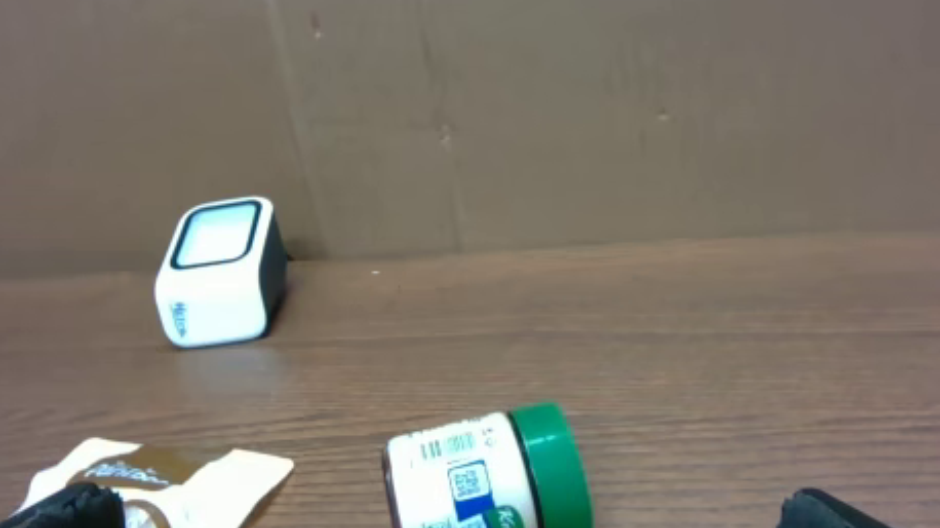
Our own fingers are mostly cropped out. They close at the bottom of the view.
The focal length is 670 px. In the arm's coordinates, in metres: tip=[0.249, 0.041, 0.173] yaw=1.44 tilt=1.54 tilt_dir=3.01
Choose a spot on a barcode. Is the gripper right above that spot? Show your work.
Barcode: at (442, 446)
Spot straight below the gripper: below the image
Gap right in the image ~ -0.027 m
Gap up in the image ~ 0.160 m
Image right, in the arm's axes = (cos(yaw), sin(yaw)) = (cos(1.44), sin(1.44)) = (0.130, 0.991)
Image up, in the arm's axes = (-sin(yaw), cos(yaw)) = (-0.991, 0.130)
Move = gap right * image right + gap up * image up = -0.027 * (0.130, 0.991) + 0.160 * (-0.991, 0.130) = (-0.162, -0.006) m
New position = tip + move = (0.249, 0.041) + (-0.162, -0.006) = (0.087, 0.035) m
Length of the move = sqrt((-0.162)**2 + (-0.006)**2) = 0.162 m
Lined up (within 0.02 m)? 0.162 >= 0.02, so no
